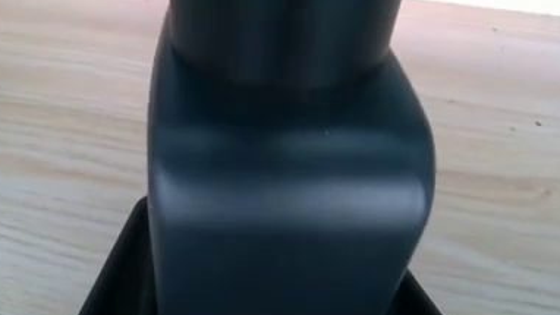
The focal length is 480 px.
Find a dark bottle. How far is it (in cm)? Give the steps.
Location: (292, 145)
Opposite edges: (150, 213), (428, 213)
Size in pixels = 428 − 150 = 278 px
Actual size ≈ 3.5 cm
Depth = focal length × actual size ÷ size in pixels = 480 × 3.5 ÷ 278 = 6.0 cm
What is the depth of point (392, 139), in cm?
5.8
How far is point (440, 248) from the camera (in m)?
0.187
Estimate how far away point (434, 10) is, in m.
0.334
